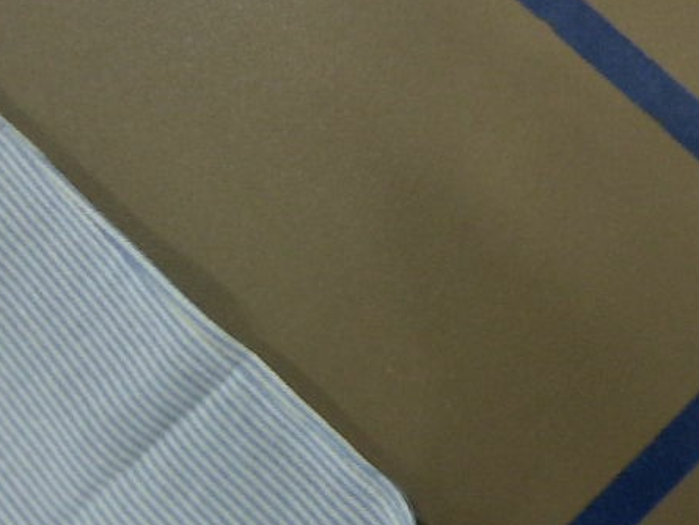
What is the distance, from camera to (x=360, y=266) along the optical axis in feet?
0.560

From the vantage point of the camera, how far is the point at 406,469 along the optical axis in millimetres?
166

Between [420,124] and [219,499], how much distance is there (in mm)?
99

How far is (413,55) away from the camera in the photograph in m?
0.172

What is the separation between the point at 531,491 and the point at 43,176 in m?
0.139

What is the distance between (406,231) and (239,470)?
0.222 ft

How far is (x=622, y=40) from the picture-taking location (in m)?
0.165

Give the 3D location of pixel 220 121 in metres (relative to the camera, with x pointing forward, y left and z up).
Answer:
(0.178, 0.032, 0.035)

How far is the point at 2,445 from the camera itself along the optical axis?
17.9 centimetres

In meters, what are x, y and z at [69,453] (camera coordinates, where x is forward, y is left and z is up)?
(0.176, 0.067, -0.046)

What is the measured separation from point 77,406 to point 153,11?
0.099 meters

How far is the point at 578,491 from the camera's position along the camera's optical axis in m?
0.161

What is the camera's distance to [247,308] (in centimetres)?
17.4

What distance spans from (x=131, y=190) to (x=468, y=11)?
93mm

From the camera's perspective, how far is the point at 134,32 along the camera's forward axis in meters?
0.182

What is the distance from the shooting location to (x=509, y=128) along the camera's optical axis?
16.8 cm

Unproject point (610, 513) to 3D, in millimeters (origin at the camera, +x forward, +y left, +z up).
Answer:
(160, -57, -55)

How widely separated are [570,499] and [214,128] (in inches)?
4.70
